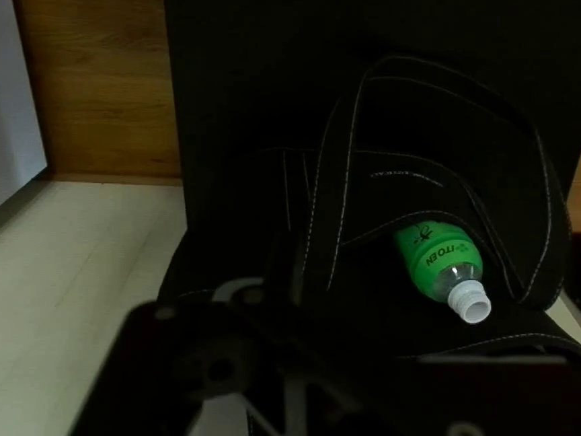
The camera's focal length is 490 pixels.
Query: If the white cap at (468, 299) slid sideways at a constant speed, which way, left or right, would get it out of the photo later?
Result: Left.
Query: For the shortest reach from an image edge to the bottle at (438, 249), should the arm enter from the right or left edge?
Result: Right.
Query: Turn this picture through a half turn: is the bottle at (438, 249) then on the right or left of it?
Result: Left.
Query: For the longest reach from an image edge to the black bag at (471, 164), should the arm enter from the right or left edge?
Result: Left.
Query: Would the gripper need to open wider for the white cap at (468, 299) than for the bottle at (438, 249)?
Result: No.
